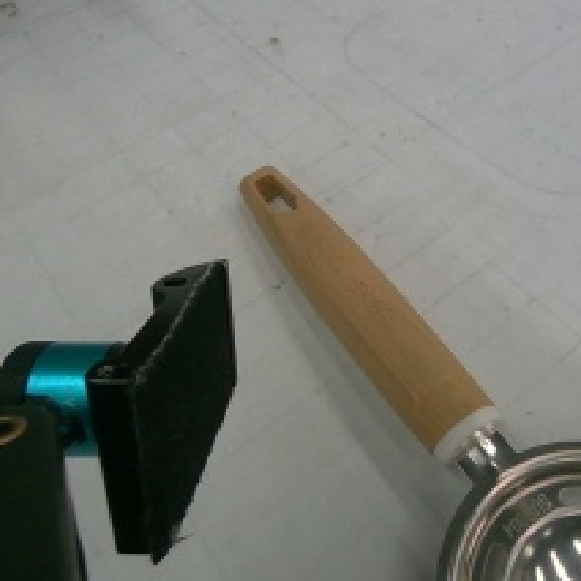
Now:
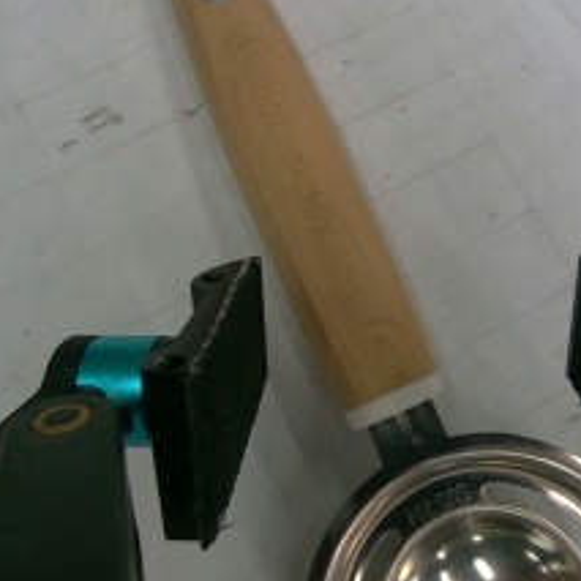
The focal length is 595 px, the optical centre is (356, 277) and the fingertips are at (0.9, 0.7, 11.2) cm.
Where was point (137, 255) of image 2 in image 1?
[253, 385]
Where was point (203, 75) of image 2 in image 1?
[285, 255]
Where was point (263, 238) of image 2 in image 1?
[345, 345]
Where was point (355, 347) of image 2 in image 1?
[429, 394]
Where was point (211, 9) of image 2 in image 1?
[285, 215]
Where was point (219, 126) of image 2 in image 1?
[301, 283]
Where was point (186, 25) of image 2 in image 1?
[269, 230]
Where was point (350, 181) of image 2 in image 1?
[399, 292]
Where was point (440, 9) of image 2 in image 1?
[432, 194]
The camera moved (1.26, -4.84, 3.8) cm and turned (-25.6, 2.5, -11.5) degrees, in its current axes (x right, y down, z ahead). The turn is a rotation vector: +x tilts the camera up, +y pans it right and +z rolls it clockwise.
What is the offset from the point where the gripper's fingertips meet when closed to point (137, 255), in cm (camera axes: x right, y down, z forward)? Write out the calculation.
In image 1: (253, 385)
Lens distortion: small
With the camera's turn undone = (253, 385) rotated by (25.6, -2.5, 11.5) degrees = (230, 89)
Disparity in y = 89 - 255 = -166 px
Pixels from centre = 89 - 277 = -188 px
Depth = (focal length * move down - pixels from centre * move ahead) / disparity = (595 * (-4.84) - (-188) * 3.8) / (-166) = (-2879.8 - (-714.4)) / (-166) = -2165.4 / (-166) = 13.0 cm
Right of the camera = (x - centre x) * depth / focal length = (137 - 356) * 13.0 / 595 = -4.8 cm
Down from the camera = (y - centre y) * depth / focal length = (255 - 277) * 13.0 / 595 = -0.5 cm
From the fingertips = (right, down, depth) - fingertips = (-4.8, -0.5, 13.0) - (0.9, 0.7, 11.2) = (-5.7, -1.2, 1.8) cm
Is that point where the fingertips would close? no
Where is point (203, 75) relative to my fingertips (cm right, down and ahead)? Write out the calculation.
In image 1: (285, 255)
Lens distortion: small
With the camera's turn undone = (285, 255) rotated by (25.6, -2.5, 11.5) degrees = (283, -55)
Disparity in y = -55 - 75 = -130 px
Pixels from centre = -55 - 277 = -332 px
Depth = (focal length * move down - pixels from centre * move ahead) / disparity = (595 * (-4.84) - (-332) * 3.8) / (-130) = (-2879.8 - (-1261.6)) / (-130) = -1618.2 / (-130) = 12.4 cm
Right of the camera = (x - centre x) * depth / focal length = (203 - 356) * 12.4 / 595 = -3.2 cm
Down from the camera = (y - centre y) * depth / focal length = (75 - 277) * 12.4 / 595 = -4.2 cm
From the fingertips = (right, down, depth) - fingertips = (-3.2, -4.2, 12.4) - (0.9, 0.7, 11.2) = (-4.1, -4.9, 1.2) cm
Is that point where the fingertips would close? no
